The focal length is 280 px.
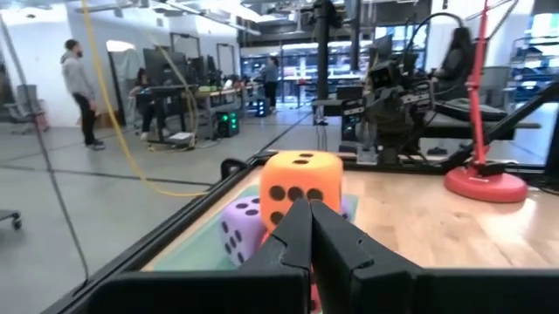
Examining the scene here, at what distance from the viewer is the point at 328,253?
7.5 cm

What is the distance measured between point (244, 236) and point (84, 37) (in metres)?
6.389

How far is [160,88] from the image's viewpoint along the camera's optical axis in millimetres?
4380

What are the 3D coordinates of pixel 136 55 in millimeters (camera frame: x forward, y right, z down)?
(5212, -2693, -1946)

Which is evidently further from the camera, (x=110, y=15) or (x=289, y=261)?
(x=110, y=15)

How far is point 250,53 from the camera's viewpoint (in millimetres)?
5589

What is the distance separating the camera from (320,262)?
0.084 m

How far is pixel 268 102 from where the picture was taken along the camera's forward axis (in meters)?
5.684

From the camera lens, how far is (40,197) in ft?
9.104

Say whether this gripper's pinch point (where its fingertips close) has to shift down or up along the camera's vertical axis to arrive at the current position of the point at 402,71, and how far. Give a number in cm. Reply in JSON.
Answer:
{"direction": "up", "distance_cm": 21.1}

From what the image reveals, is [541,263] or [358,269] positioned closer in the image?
[358,269]

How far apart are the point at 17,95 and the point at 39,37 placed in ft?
3.731

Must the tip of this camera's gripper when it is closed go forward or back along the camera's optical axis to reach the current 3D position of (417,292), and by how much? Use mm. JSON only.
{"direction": "back", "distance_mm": 74}

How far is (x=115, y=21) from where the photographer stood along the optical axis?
5124 millimetres

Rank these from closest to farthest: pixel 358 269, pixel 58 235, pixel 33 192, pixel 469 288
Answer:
pixel 469 288, pixel 358 269, pixel 58 235, pixel 33 192

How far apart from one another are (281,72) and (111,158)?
3348 mm

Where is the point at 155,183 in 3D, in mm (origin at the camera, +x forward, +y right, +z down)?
(3007, -1342, 252)

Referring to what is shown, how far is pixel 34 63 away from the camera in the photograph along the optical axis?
17.057 feet

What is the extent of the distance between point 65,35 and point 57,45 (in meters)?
0.256

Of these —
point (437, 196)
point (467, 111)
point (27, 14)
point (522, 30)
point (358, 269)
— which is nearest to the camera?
point (358, 269)

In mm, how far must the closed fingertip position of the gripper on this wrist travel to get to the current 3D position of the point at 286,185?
181

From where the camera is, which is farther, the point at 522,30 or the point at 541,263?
the point at 522,30

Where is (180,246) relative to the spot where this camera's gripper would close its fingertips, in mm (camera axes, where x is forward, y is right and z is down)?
(327, -167, 115)

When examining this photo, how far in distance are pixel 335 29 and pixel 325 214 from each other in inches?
49.43

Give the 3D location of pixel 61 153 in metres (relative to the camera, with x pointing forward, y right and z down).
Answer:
(4.221, -3.320, -0.092)

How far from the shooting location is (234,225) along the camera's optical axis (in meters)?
0.380

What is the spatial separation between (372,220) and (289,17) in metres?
5.734
